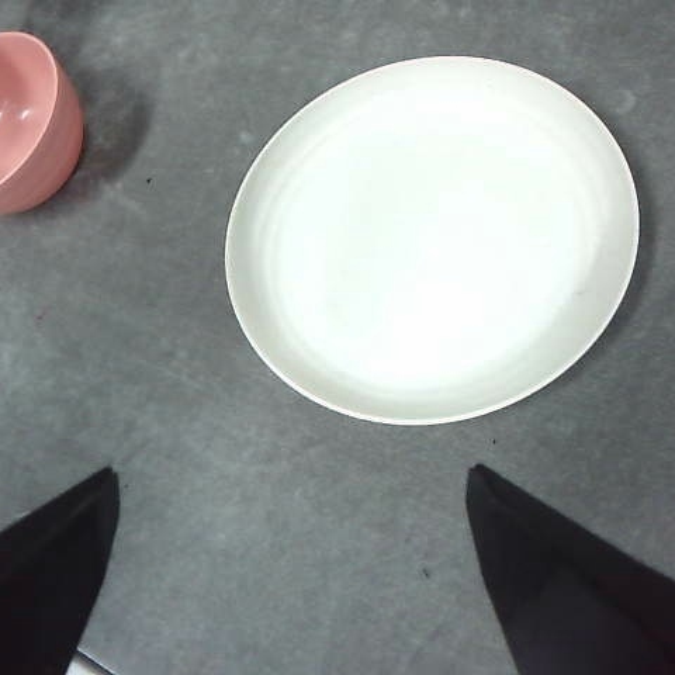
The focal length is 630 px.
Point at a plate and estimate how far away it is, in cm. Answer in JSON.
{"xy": [435, 239], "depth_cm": 33.8}
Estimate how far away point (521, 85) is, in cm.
33.2
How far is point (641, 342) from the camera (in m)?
0.293
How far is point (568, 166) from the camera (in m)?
0.319
